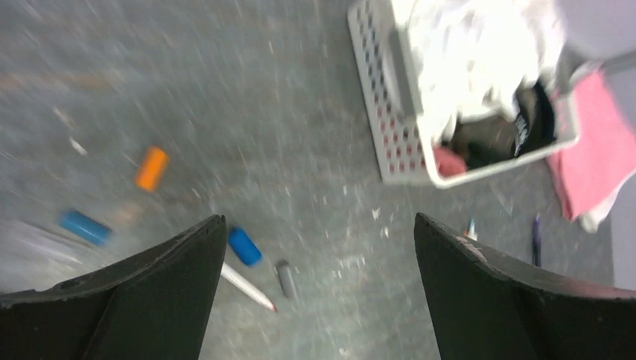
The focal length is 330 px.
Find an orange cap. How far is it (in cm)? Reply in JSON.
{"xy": [151, 168], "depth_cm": 24.5}
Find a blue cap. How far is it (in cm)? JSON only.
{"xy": [244, 247], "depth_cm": 26.5}
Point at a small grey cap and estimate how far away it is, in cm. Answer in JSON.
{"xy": [284, 277], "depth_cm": 29.1}
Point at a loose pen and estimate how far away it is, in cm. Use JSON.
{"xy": [244, 284], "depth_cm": 26.6}
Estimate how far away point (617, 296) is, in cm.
4.9
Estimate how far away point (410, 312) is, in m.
0.363
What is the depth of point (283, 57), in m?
0.310
